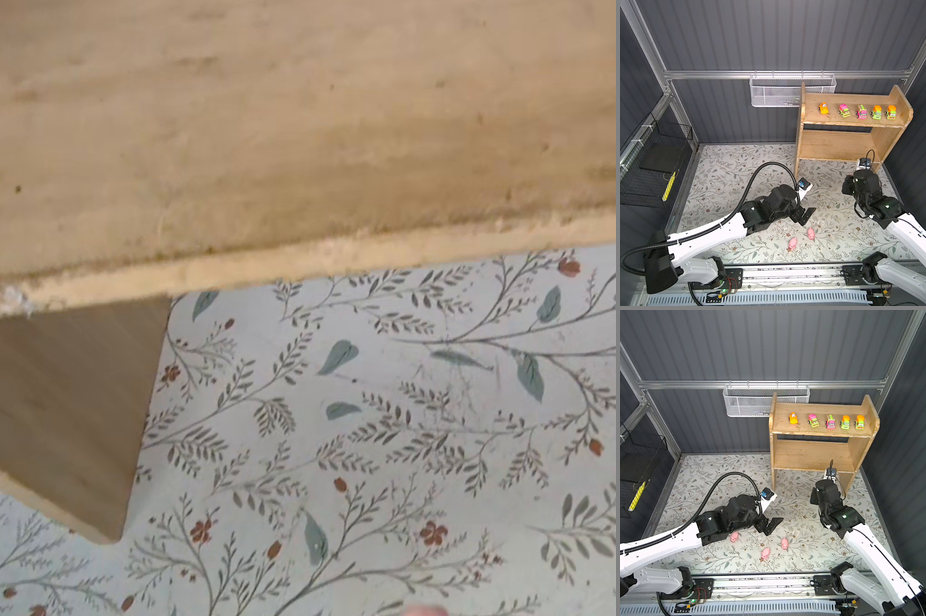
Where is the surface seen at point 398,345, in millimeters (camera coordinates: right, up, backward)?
(63, -24, -414)

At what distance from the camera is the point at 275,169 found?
0.674 feet

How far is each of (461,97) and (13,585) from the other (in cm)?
36.2

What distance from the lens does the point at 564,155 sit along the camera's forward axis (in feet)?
0.57

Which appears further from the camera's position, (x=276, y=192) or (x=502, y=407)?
(x=502, y=407)

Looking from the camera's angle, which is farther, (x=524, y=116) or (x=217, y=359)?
(x=217, y=359)

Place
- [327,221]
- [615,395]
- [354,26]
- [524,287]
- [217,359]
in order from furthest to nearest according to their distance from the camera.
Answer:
[217,359], [524,287], [615,395], [354,26], [327,221]

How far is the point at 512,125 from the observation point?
0.19 m

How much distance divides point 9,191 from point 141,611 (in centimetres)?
23.3

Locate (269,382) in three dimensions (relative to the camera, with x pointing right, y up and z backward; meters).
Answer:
(-0.022, -0.048, -0.426)

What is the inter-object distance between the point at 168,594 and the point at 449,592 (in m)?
0.16

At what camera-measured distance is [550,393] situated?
359 mm

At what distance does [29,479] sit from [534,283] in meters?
0.31

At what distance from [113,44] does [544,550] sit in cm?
29.9

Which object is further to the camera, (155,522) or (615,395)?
(155,522)

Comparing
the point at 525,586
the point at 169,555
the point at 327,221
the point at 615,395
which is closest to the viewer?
the point at 327,221

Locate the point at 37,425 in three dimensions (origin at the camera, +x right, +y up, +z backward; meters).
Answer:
(-0.128, -0.057, -0.340)

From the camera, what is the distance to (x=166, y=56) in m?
0.26

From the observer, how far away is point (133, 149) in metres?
0.23

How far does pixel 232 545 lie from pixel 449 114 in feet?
0.88

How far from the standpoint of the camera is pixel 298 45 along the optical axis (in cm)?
24.2

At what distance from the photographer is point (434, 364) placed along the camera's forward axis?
0.40 metres

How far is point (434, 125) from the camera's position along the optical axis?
0.20 meters
